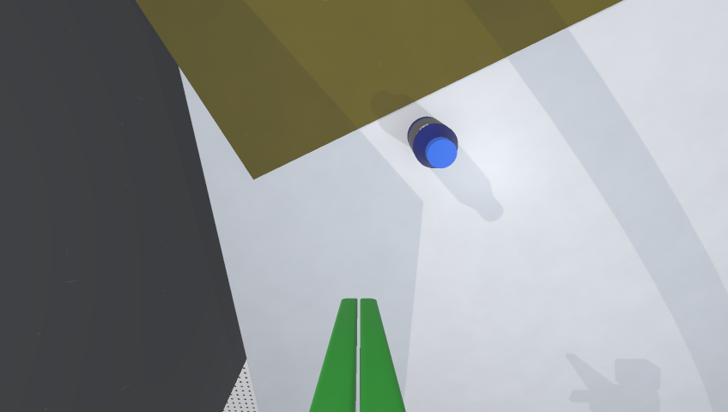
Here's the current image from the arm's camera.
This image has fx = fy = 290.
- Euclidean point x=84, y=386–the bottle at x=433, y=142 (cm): 57.6
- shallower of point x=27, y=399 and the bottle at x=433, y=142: bottle at x=433, y=142
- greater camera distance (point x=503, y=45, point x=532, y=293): point x=532, y=293
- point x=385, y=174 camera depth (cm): 41.3
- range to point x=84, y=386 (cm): 40.5
